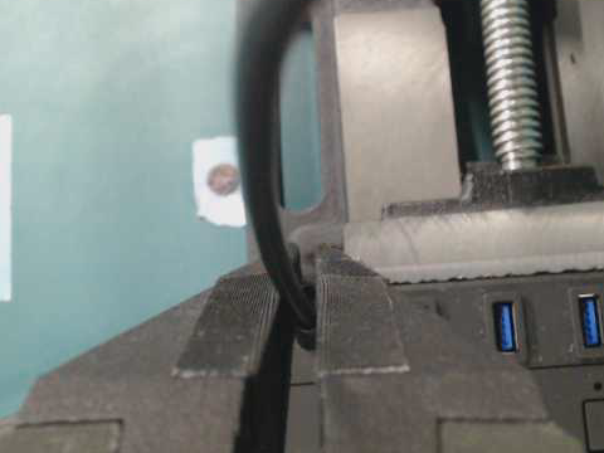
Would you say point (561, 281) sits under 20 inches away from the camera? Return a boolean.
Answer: true
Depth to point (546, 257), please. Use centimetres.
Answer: 20.0 centimetres
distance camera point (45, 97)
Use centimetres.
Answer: 27.7 centimetres
